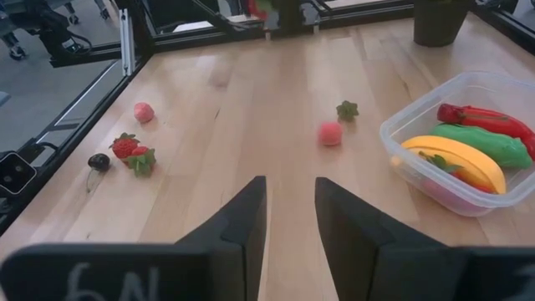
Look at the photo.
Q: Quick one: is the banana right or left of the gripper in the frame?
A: Right.
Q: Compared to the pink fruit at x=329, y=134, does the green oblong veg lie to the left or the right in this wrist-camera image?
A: Right.
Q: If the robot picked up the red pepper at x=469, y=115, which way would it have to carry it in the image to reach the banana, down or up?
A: Down.
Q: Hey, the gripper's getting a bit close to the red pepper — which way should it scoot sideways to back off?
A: Left.
